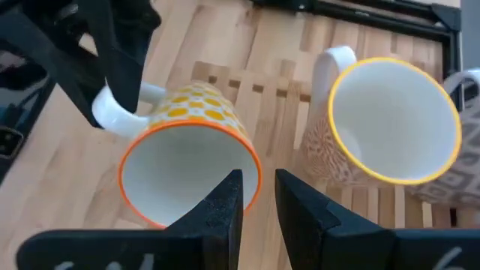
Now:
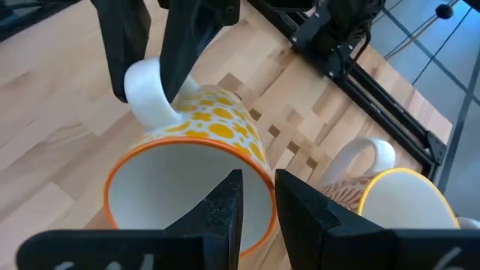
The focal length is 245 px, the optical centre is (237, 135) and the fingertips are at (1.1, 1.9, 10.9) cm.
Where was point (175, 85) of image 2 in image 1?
[131, 99]
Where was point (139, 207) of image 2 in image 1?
[154, 192]
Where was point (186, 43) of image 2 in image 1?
[120, 64]
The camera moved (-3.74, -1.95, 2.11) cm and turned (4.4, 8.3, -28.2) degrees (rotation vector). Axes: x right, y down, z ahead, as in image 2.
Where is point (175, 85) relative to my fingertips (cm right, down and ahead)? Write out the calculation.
Match in image 1: (131, 99)
Lens distortion: small
Corrected for the turn = (131, 99) rotated by (-4.4, -8.3, 28.2) degrees = (117, 59)
Parallax in x = 117 - 175 = -58 px
Pixels from centre = 117 - 237 = -120 px
Depth = (focal length * move right - pixels from centre * move ahead) / parallax = (245 * (-3.74) - (-120) * 2.11) / (-58) = (-916.3 - (-253.2)) / (-58) = -663.1 / (-58) = 11.4 cm
Right of the camera = (x - centre x) * depth / focal length = (175 - 237) * 11.4 / 245 = -2.9 cm
Down from the camera = (y - centre y) * depth / focal length = (85 - 135) * 11.4 / 245 = -2.3 cm
Offset = (right, down, depth) - fingertips = (-2.9, -2.3, 11.4) - (1.1, 1.9, 10.9) = (-4.0, -4.2, 0.5) cm
Between the fingers? no
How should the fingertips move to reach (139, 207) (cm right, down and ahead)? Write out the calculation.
Match in image 1: (154, 192)
Lens distortion: small
Corrected for the turn = (154, 192) rotated by (-4.4, -8.3, 28.2) degrees = (88, 157)
Parallax in x = 88 - 139 = -51 px
Pixels from centre = 88 - 237 = -149 px
Depth = (focal length * move right - pixels from centre * move ahead) / parallax = (245 * (-3.74) - (-149) * 2.11) / (-51) = (-916.3 - (-314.39)) / (-51) = -601.91 / (-51) = 11.8 cm
Right of the camera = (x - centre x) * depth / focal length = (139 - 237) * 11.8 / 245 = -4.7 cm
Down from the camera = (y - centre y) * depth / focal length = (207 - 135) * 11.8 / 245 = 3.5 cm
Offset = (right, down, depth) - fingertips = (-4.7, 3.5, 11.8) - (1.1, 1.9, 10.9) = (-5.8, 1.6, 0.9) cm
Between the fingers? no
